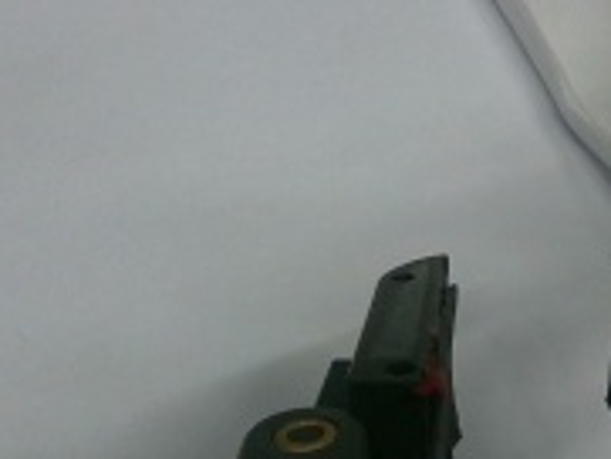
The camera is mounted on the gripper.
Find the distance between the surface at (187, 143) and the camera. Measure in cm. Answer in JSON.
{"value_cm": 17.7}

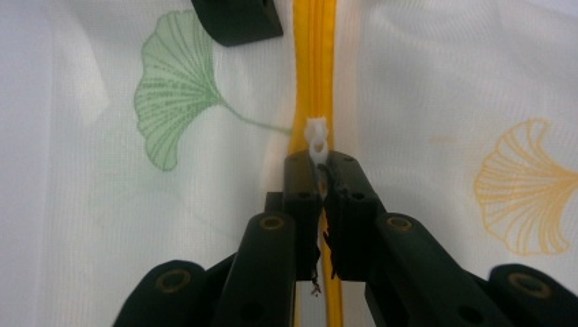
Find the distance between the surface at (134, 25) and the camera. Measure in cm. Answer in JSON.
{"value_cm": 11.2}

